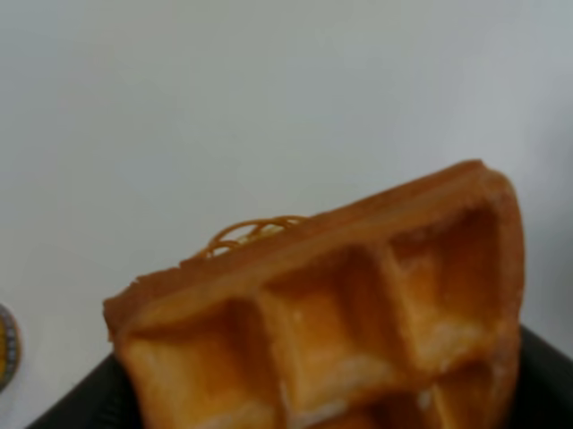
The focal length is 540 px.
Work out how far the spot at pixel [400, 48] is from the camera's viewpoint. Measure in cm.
Approximately 38.6 cm.
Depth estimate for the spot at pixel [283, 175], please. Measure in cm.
It's 36.0 cm away.
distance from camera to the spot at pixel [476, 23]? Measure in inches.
It's 15.4 in away.
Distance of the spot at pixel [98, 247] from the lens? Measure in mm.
Around 351 mm.
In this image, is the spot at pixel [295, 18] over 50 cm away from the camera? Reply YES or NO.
NO.
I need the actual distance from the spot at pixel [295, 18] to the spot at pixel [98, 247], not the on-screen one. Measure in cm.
Around 21.0 cm, point to point.
